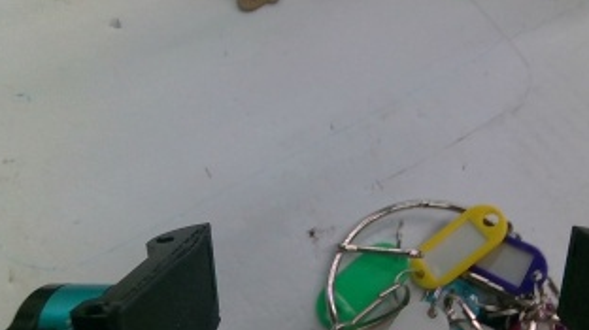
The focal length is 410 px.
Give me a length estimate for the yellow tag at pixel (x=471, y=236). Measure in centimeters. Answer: 4.8 cm
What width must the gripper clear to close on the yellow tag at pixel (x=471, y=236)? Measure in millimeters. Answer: 19 mm
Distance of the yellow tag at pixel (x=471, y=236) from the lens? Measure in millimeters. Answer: 179 mm
